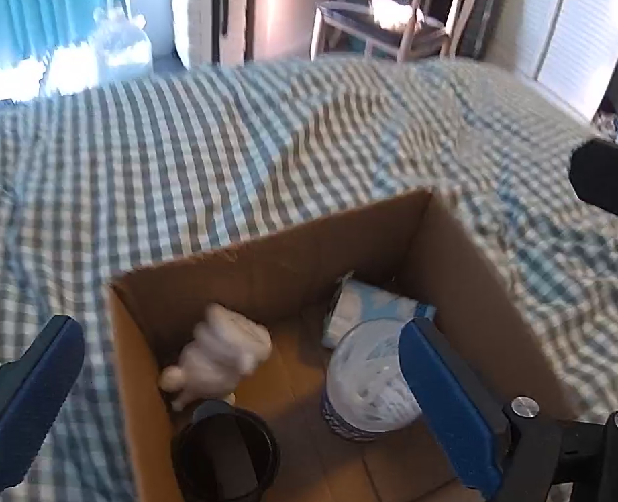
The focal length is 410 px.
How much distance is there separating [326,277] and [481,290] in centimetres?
11.2

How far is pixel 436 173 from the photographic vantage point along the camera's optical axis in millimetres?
452

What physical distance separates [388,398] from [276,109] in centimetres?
35.7

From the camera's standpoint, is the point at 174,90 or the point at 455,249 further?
the point at 174,90

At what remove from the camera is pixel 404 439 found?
0.904 feet

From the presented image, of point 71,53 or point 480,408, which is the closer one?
point 480,408

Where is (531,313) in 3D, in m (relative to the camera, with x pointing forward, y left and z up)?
(0.336, -0.204, -0.060)

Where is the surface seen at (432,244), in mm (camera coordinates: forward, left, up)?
(292, -90, 3)

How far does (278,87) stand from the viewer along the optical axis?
1.640 feet

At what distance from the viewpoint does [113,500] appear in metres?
0.22

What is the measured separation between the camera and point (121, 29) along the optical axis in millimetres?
1284

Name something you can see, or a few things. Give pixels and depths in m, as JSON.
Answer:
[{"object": "black cup", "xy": [227, 456], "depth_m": 0.225}, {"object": "white figurine", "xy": [223, 355], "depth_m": 0.257}, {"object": "cardboard box", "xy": [478, 258], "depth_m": 0.248}]

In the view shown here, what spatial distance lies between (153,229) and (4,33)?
2.10m

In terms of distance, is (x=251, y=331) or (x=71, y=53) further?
(x=71, y=53)

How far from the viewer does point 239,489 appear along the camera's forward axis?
215 millimetres

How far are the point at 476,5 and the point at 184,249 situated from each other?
2.62 m

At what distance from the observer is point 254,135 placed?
45.4 centimetres

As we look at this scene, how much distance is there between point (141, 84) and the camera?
1.589 ft
